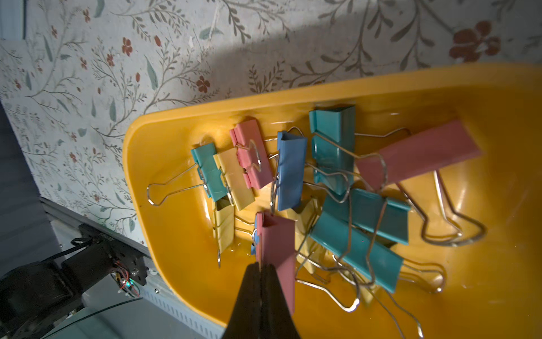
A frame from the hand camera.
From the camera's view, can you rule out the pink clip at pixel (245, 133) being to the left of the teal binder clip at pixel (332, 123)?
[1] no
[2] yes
[1]
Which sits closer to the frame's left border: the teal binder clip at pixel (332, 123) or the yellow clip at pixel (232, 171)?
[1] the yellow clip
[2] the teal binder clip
[1]
